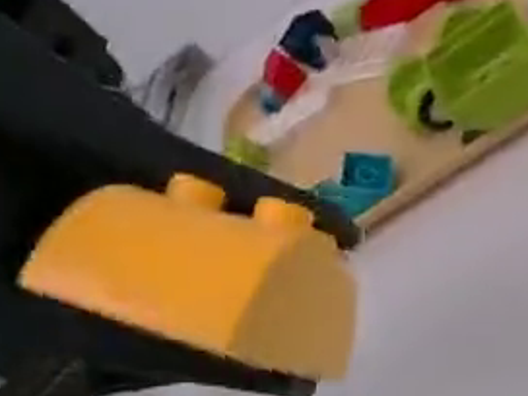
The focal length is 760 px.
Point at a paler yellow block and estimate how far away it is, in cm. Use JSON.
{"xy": [257, 288], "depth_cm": 9.5}
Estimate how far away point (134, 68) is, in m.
0.84
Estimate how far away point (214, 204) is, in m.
0.12
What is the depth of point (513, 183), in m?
0.42
